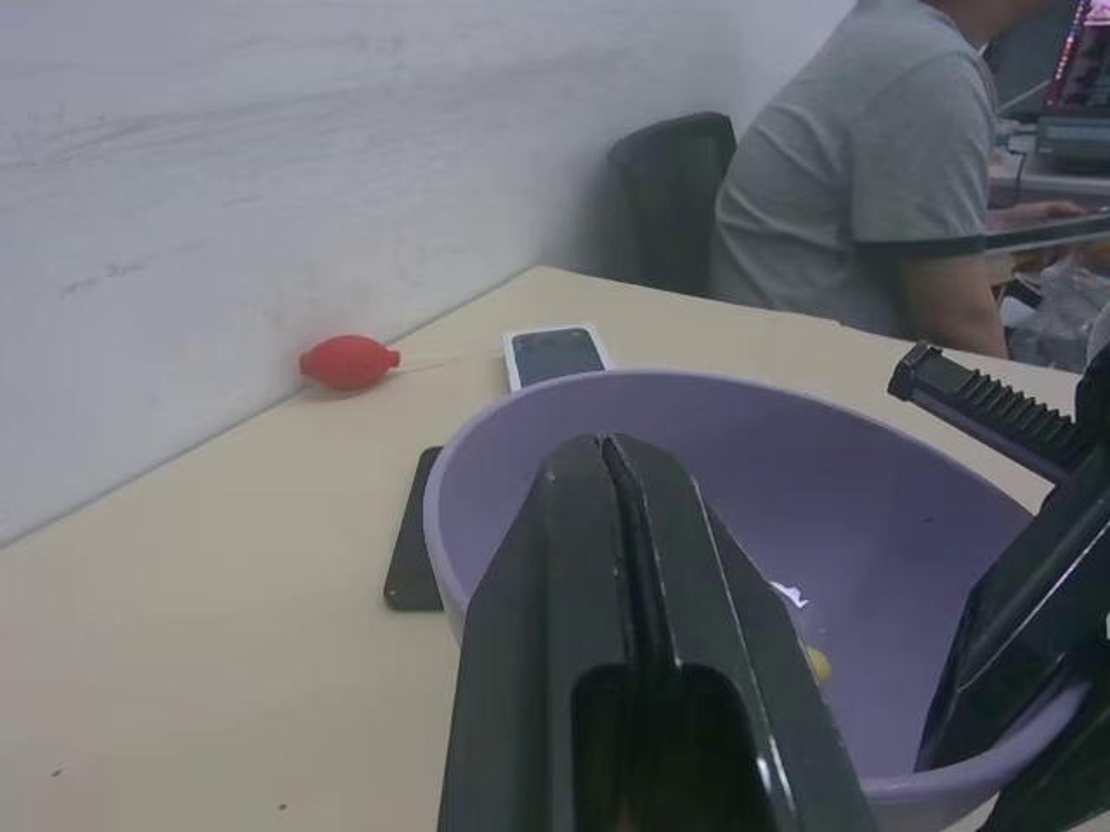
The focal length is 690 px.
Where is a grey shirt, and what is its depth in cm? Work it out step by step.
Position in the image: (850, 174)
Edges: (744, 134), (987, 186)
Size in the image = √((987 − 744)² + (186 − 134)²) = 249 px
Real size ≈ 29.7 cm
Distance = focal length × real size / size in the image = 690 × 29.7 / 249 = 82.3 cm
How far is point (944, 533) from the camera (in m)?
0.210
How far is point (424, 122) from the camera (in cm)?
65.6
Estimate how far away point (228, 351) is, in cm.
53.8
